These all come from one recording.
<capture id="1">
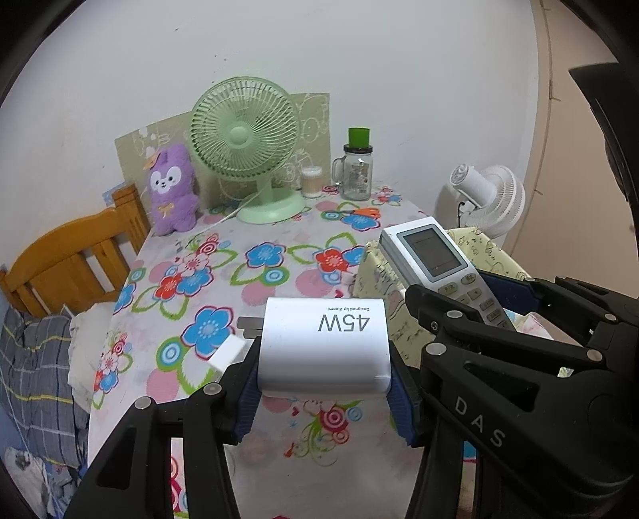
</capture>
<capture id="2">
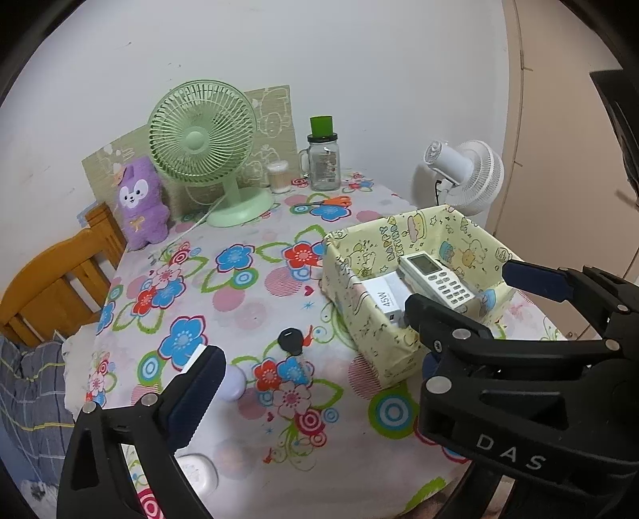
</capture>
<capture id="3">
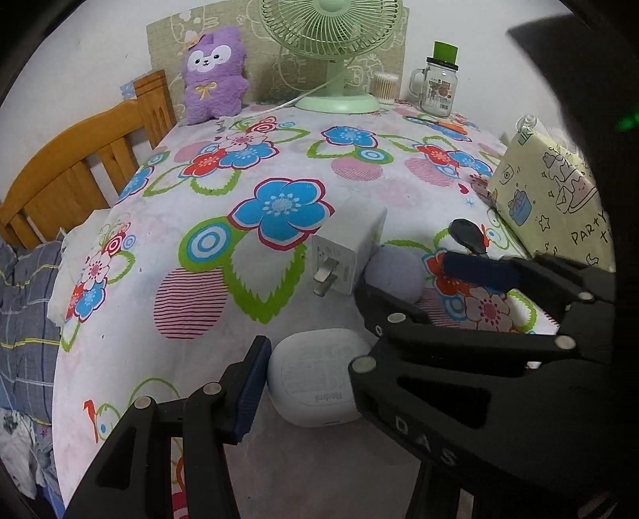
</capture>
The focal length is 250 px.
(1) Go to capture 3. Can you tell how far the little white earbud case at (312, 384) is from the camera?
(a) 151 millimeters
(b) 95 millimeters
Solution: (b)
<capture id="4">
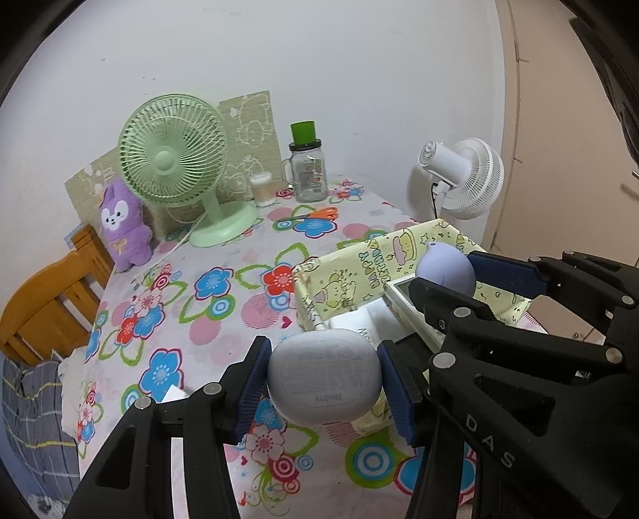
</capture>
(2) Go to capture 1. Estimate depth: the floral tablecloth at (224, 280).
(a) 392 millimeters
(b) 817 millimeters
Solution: (a)
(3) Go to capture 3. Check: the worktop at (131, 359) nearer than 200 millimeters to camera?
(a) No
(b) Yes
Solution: (b)
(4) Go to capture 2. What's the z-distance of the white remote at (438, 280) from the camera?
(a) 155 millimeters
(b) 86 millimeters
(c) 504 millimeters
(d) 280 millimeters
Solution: (d)
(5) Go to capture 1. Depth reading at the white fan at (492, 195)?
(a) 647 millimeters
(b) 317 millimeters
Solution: (a)
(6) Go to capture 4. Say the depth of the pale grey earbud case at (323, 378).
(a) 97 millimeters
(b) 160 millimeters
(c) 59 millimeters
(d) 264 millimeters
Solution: (a)
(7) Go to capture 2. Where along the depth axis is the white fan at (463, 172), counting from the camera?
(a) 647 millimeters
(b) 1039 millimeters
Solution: (a)
